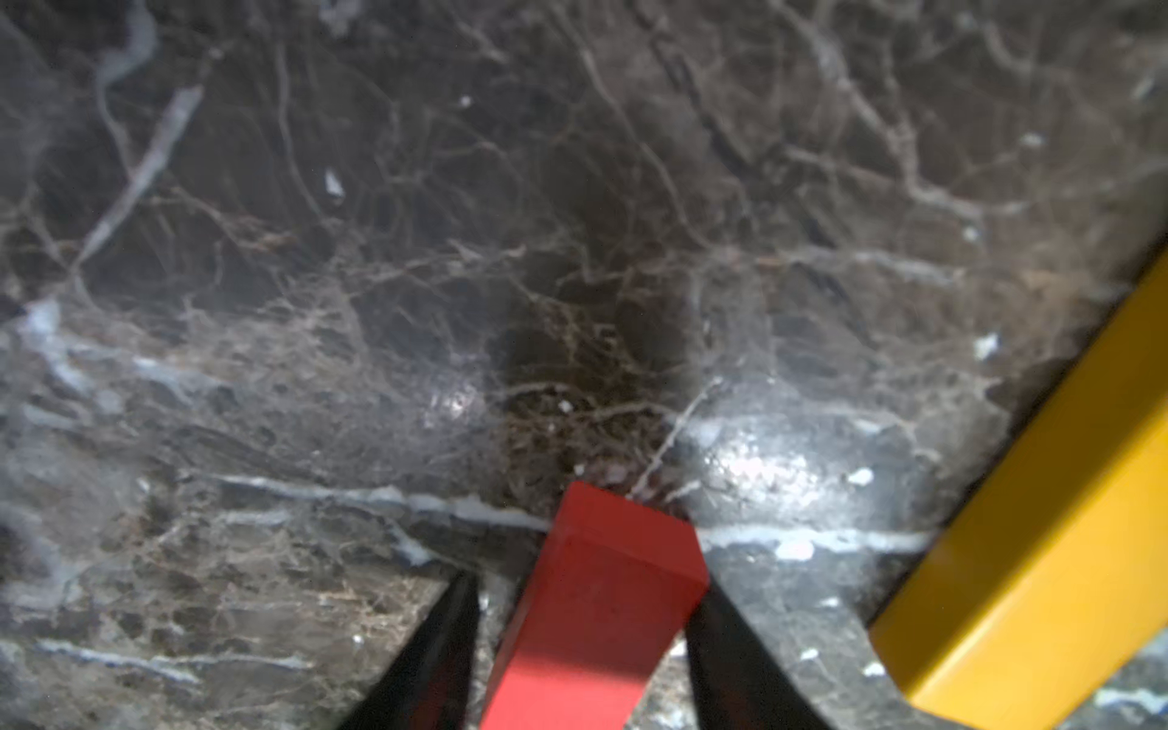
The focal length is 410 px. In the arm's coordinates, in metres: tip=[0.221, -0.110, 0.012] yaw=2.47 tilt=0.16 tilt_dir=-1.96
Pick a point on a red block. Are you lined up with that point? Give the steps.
Red block: at (594, 606)
Going straight down, the gripper lands at: (574, 585)
Gap right in the image ≈ 0.005 m
Gap up in the image ≈ 0.010 m, ignoring height (the point only appears below the landing spot because of the viewpoint)
Image right, in the arm's axes = (cos(yaw), sin(yaw)) = (cos(2.47), sin(2.47)) = (-0.783, 0.622)
Image up, in the arm's axes = (-sin(yaw), cos(yaw)) = (-0.622, -0.783)
Move = gap right × image right + gap up × image up = 0.005 × (-0.783, 0.622) + 0.010 × (-0.622, -0.783) = (-0.010, -0.005) m
Target = tip + move = (0.221, -0.110) + (-0.010, -0.005) = (0.211, -0.115) m
Distance to move = √((-0.010)² + (-0.005)²) = 0.011 m
Lined up (within 0.02 m)? 0.011 < 0.02, so yes
